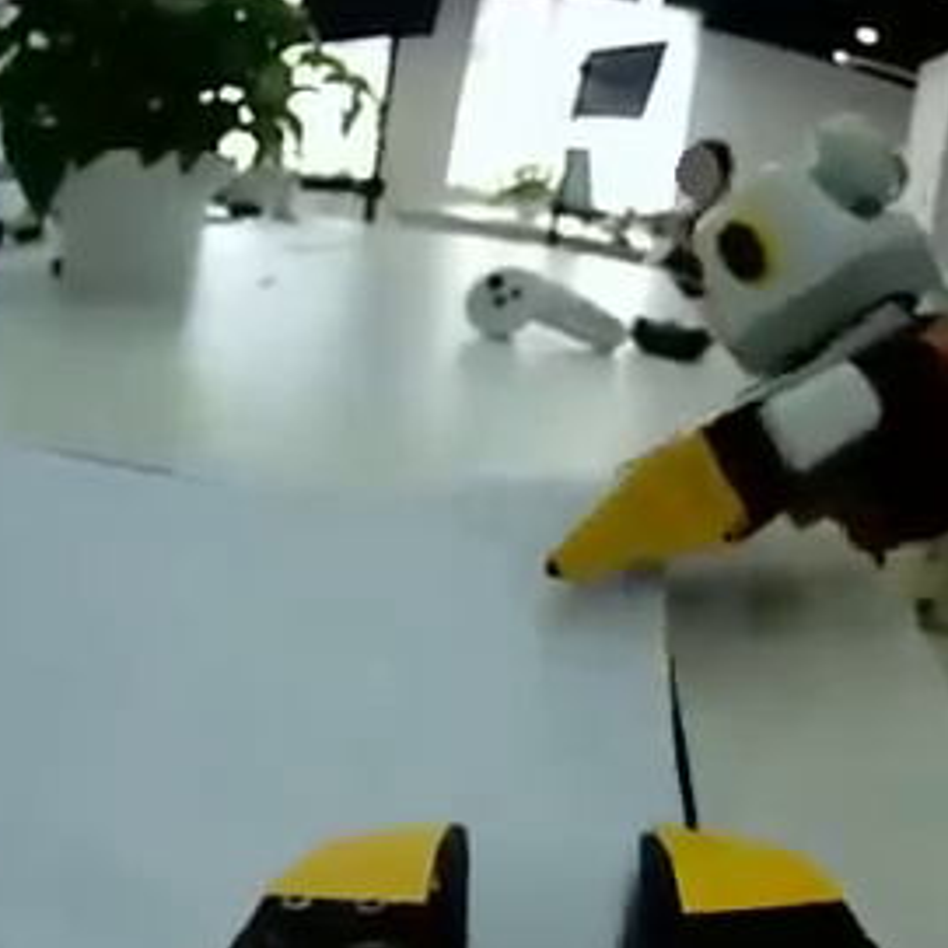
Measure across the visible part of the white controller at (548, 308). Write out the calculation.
Real span ≈ 11.8 cm
Edge pixels: (467, 298), (612, 317)
Apparent span = √((612 - 467)² + (317 - 298)²) = 146 px
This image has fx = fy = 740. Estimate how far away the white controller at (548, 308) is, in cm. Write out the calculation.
Depth = focal length × real span / apparent span = 740 × 11.8 / 146 = 59.8 cm
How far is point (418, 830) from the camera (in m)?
0.107
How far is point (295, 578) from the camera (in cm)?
20.1
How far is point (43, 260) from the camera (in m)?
0.700
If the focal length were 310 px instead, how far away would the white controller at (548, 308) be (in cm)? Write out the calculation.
Depth = focal length × real span / apparent span = 310 × 11.8 / 146 = 25.1 cm
